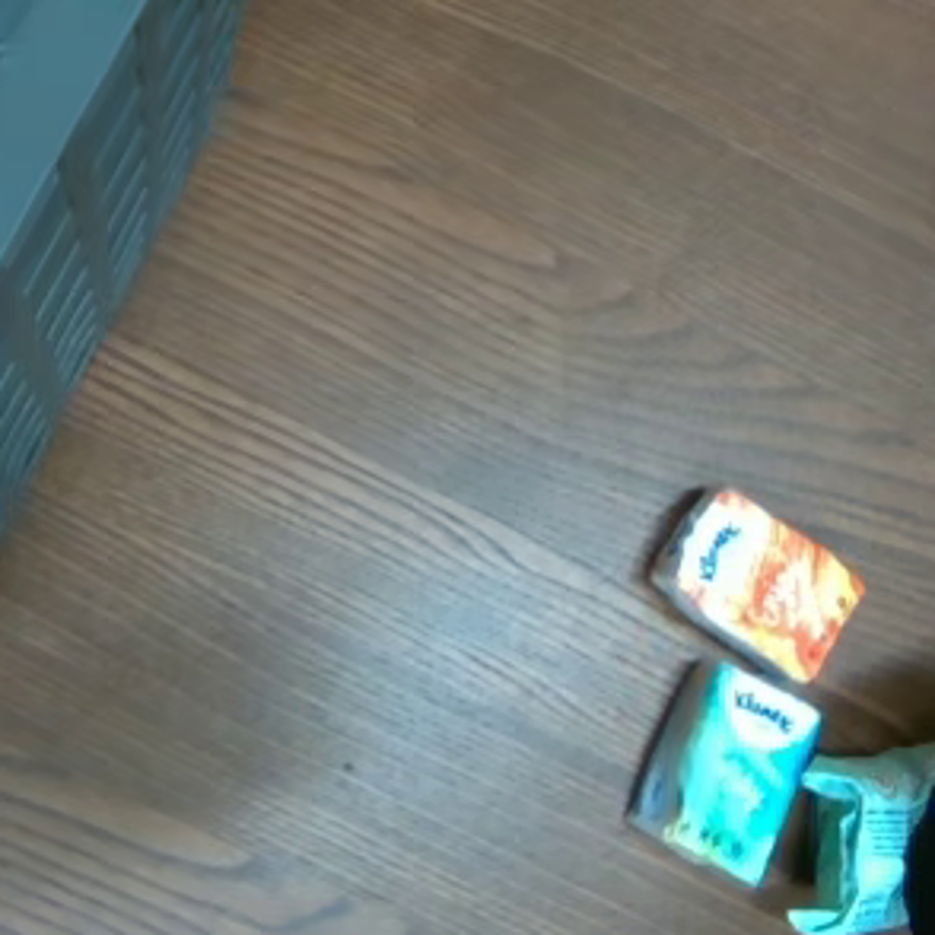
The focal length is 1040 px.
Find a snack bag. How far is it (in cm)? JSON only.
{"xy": [764, 586], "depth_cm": 42.2}
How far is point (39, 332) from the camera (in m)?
0.29
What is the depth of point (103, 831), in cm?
39.5
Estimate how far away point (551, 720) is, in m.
0.43
